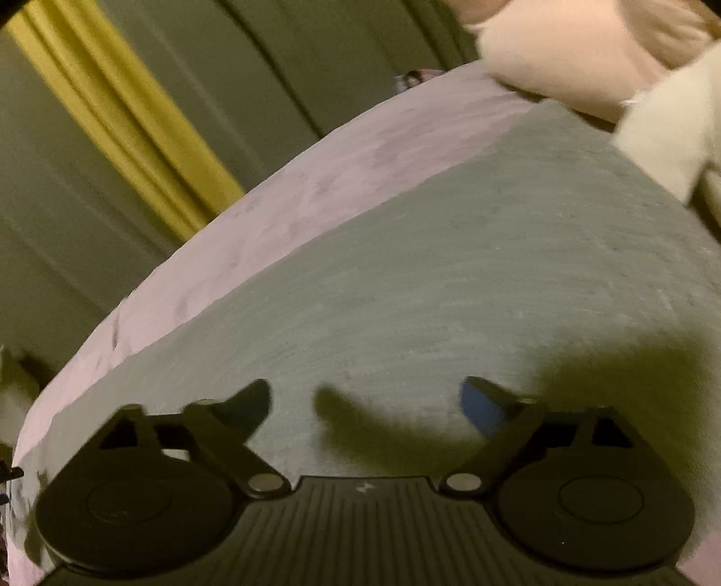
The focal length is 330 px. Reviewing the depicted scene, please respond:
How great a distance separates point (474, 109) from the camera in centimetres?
29.6

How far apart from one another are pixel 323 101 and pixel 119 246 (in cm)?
91.9

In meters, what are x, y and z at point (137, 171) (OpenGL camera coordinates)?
(-0.761, 0.428, -0.862)

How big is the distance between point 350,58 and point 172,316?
966 mm

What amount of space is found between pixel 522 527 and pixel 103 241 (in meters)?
1.392

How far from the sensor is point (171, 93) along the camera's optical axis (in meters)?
0.750

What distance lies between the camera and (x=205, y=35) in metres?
0.664

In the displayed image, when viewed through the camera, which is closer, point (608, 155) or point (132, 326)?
point (608, 155)

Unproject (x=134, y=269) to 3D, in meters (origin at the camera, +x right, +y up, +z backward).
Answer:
(-0.915, 0.115, -1.091)

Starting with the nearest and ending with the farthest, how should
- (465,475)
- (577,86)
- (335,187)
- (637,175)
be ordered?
(465,475) < (637,175) < (577,86) < (335,187)

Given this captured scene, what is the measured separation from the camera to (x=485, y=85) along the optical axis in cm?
32.5

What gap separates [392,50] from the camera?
2.861ft

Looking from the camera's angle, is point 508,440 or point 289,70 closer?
point 508,440

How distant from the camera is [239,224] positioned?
40.2 centimetres

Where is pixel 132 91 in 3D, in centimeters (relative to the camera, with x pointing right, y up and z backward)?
(-72.8, 65.0, -69.2)

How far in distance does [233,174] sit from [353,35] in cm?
61.9

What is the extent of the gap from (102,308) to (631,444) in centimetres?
162.8

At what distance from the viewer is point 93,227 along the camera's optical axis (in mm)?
905

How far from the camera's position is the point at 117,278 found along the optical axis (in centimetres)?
108.1

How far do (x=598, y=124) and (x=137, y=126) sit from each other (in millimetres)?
1174

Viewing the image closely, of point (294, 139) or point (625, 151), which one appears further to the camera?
point (294, 139)

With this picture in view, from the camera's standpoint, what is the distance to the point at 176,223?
3.438 ft

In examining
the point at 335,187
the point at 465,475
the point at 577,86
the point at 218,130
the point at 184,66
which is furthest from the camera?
the point at 218,130
